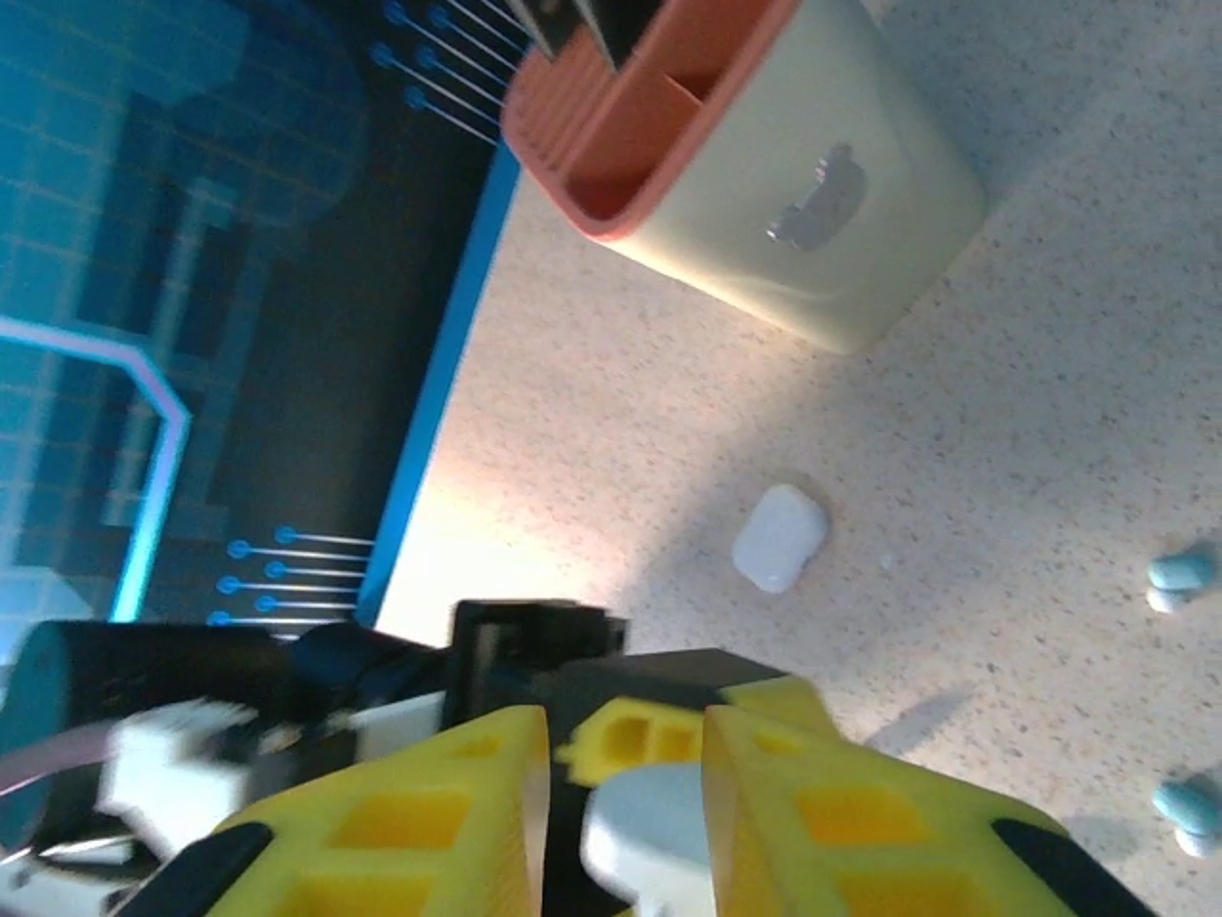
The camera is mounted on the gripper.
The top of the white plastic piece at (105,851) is 14 inches above the table.
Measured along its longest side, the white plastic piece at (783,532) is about 2 inches.
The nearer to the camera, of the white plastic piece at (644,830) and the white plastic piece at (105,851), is the white plastic piece at (644,830).
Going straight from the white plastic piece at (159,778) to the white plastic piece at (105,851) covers 3 inches.
